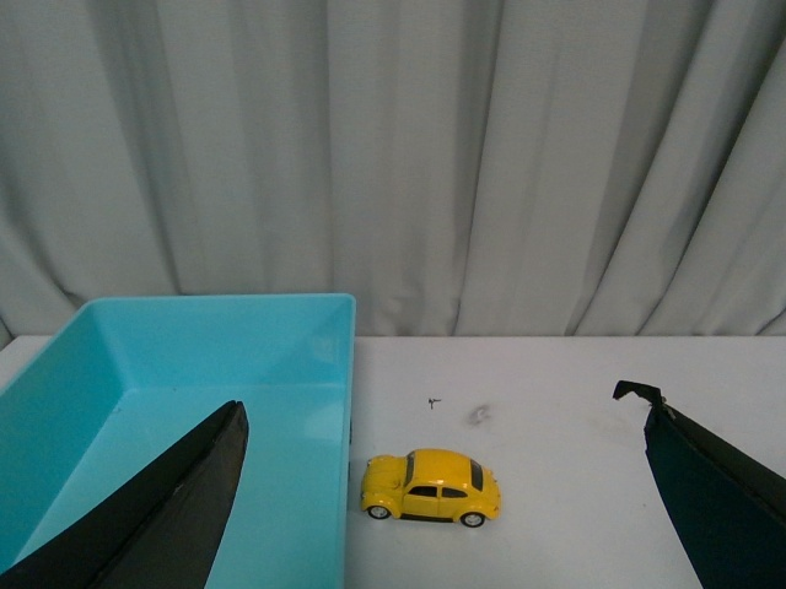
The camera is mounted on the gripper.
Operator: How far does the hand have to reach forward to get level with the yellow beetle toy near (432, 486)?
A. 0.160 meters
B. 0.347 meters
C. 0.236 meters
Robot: A
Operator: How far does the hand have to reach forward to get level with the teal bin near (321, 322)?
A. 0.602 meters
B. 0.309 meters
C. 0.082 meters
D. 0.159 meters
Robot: B
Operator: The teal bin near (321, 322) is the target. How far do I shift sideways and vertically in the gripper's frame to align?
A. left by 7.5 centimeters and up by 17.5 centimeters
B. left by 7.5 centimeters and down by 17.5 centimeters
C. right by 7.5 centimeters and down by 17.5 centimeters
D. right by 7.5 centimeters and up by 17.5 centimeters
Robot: B
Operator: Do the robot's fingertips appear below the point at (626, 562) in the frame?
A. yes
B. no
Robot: B
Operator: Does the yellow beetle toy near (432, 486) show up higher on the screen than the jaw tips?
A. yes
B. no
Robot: B
